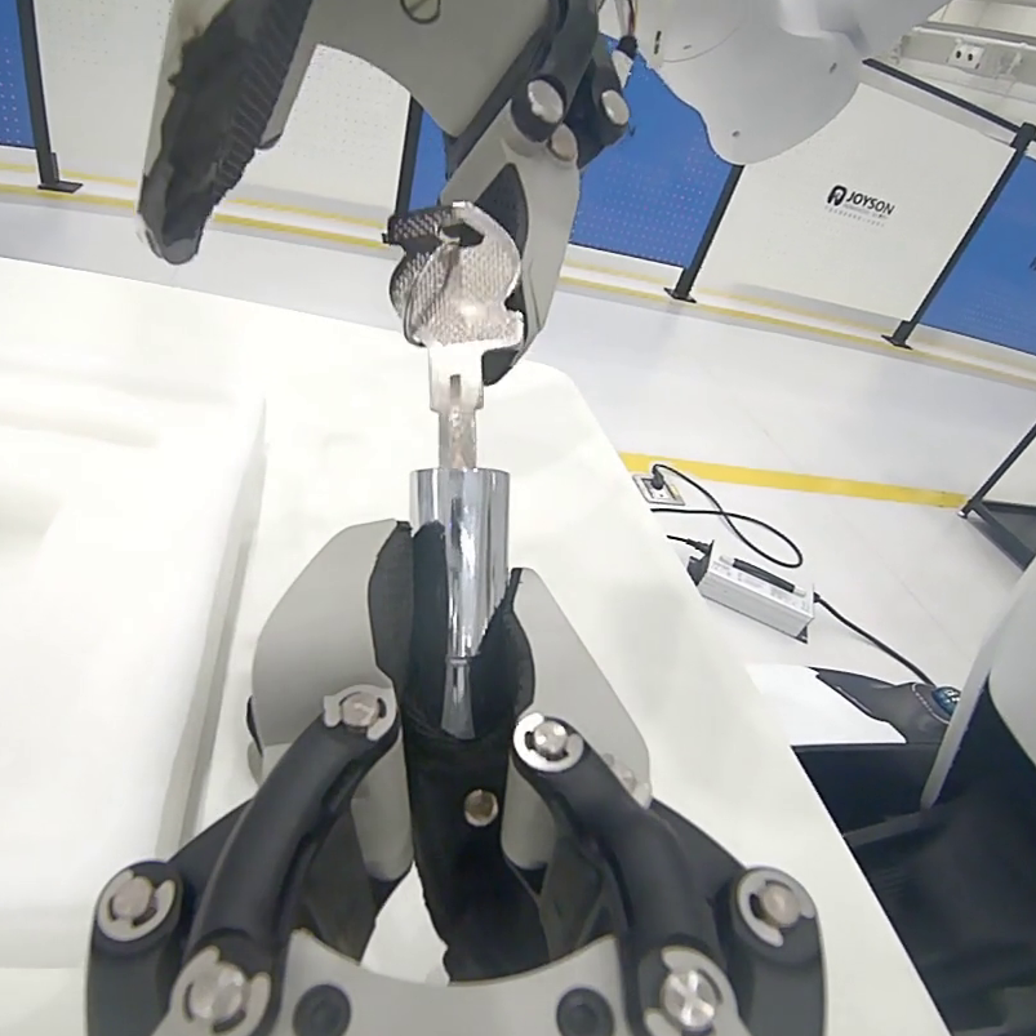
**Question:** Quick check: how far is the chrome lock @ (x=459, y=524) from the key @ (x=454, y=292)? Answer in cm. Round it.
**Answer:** 5 cm.

